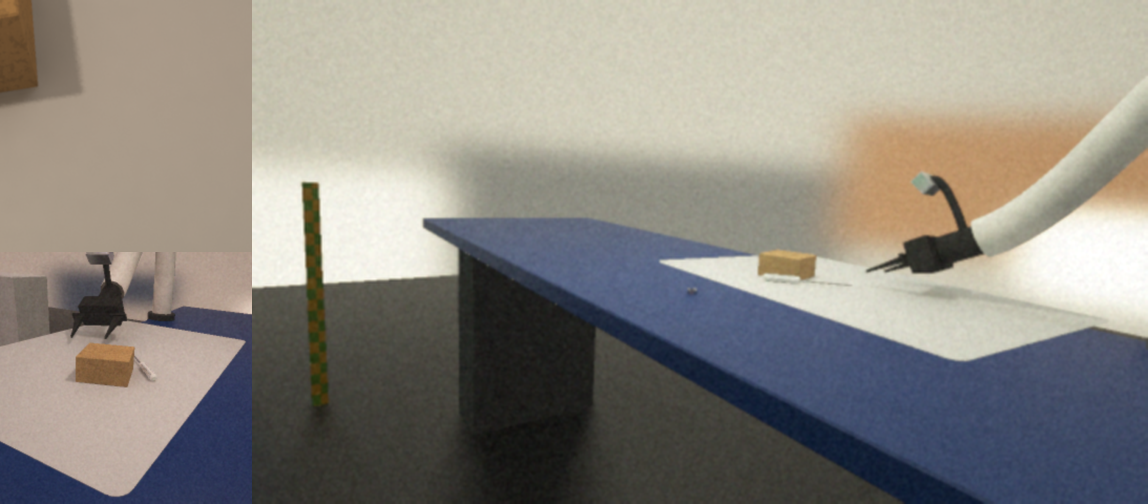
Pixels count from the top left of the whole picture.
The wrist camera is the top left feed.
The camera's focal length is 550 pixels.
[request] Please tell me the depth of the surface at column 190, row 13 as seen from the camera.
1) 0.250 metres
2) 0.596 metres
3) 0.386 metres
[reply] 1
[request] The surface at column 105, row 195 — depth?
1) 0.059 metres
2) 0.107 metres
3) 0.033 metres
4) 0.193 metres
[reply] 4
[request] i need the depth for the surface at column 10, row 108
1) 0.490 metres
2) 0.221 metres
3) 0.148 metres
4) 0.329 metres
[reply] 2
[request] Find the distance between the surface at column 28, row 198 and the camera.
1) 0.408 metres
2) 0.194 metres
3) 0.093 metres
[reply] 2
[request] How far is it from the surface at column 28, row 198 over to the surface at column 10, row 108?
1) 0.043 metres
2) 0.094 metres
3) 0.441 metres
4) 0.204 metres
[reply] 1
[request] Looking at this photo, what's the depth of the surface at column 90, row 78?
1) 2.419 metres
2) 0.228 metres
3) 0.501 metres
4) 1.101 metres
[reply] 2
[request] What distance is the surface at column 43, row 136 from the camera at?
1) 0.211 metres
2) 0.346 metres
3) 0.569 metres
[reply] 1
